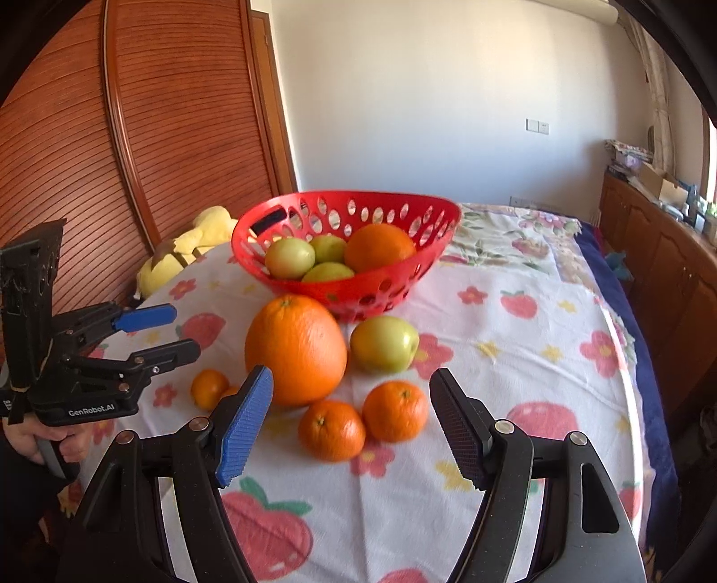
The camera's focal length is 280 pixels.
the surface at [408, 440] distance from the surface at [524, 177]: 207.8 cm
the surface at [280, 381] distance from the surface at [301, 146]: 236.0 cm
the surface at [312, 61] distance from the surface at [399, 424]: 236.2 cm
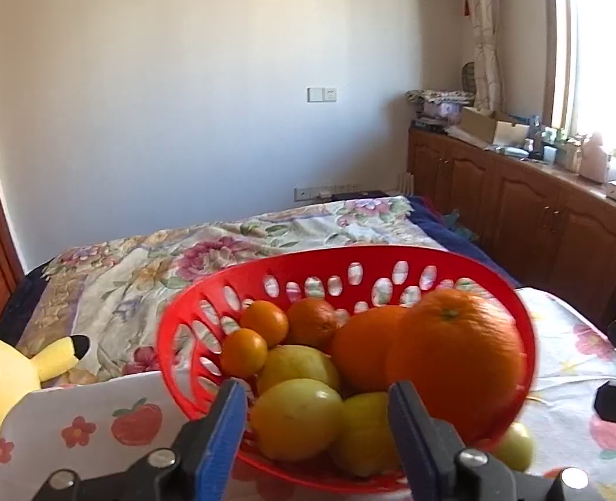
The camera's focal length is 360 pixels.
the surface at [218, 128] distance from the surface at [578, 174]: 183.1 cm
the surface at [60, 143] distance from the surface at [328, 111]: 152.6 cm
the surface at [112, 298] distance from the surface at [486, 109]: 203.6 cm
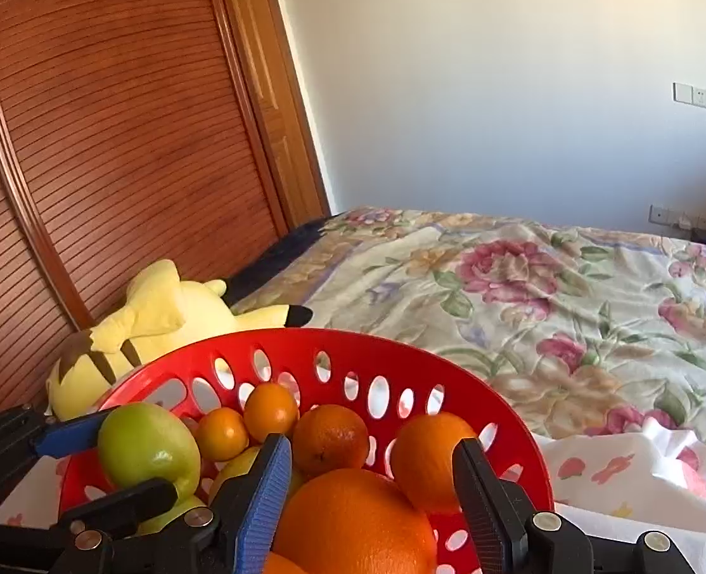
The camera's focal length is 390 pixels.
the surface at [623, 460] distance from the surface at [164, 214]: 101.2 cm
the surface at [387, 129] distance from the surface at [583, 166]: 98.5 cm
the surface at [386, 360] distance from the surface at [590, 76]: 173.6 cm
